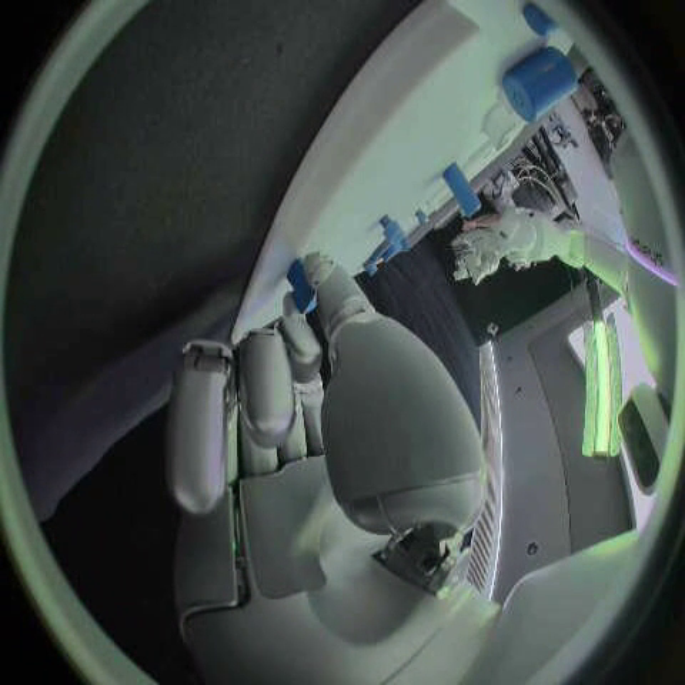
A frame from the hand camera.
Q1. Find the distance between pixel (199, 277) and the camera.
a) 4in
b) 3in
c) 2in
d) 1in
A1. b

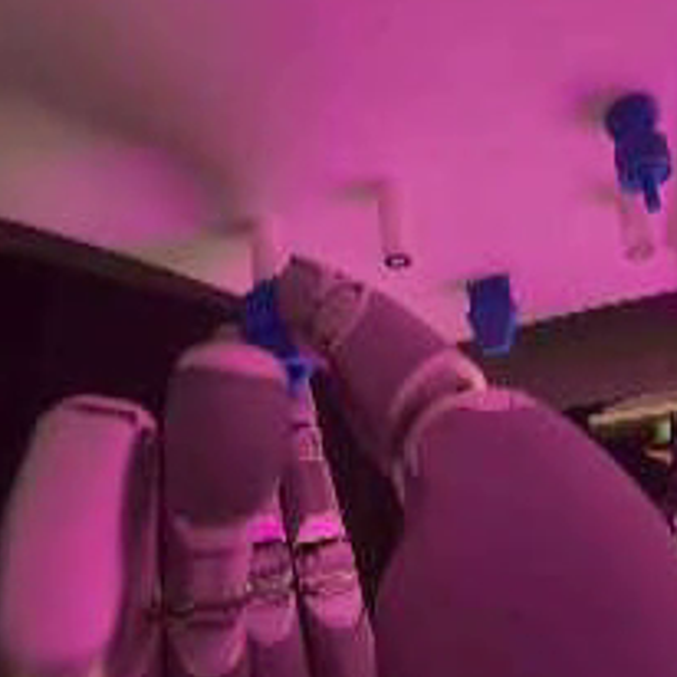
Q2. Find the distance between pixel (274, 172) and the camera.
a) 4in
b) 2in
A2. a

